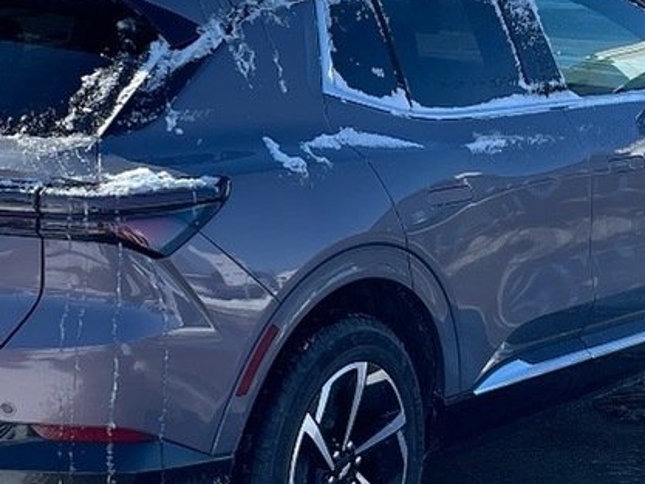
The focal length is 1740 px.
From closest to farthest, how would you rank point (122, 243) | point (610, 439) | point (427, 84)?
point (122, 243)
point (427, 84)
point (610, 439)

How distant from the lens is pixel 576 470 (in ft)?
19.1

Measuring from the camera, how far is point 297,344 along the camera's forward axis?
4.33 m

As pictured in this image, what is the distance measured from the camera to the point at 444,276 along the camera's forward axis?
4.75m

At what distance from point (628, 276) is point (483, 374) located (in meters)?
0.81

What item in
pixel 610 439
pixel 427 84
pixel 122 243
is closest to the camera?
pixel 122 243

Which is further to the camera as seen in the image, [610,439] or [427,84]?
[610,439]

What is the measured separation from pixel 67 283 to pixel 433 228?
3.90 feet

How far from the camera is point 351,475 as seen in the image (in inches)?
180

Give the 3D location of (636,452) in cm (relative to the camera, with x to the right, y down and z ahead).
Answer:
(106, 71, 604)

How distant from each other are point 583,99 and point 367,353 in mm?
1358

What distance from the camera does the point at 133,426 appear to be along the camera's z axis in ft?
12.9

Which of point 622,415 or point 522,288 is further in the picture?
point 622,415

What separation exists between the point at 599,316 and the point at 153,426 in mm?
1961

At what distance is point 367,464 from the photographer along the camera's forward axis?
4.65 m

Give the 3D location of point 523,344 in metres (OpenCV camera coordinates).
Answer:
(0.58, 0.30, 5.15)

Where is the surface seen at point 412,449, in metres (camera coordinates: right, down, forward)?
(0.24, 0.56, 4.75)

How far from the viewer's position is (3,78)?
421cm

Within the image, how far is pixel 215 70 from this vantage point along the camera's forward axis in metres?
4.26

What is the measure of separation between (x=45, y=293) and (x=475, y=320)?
1.48 meters

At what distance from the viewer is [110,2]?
4.25 metres

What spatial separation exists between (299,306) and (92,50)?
0.80 m
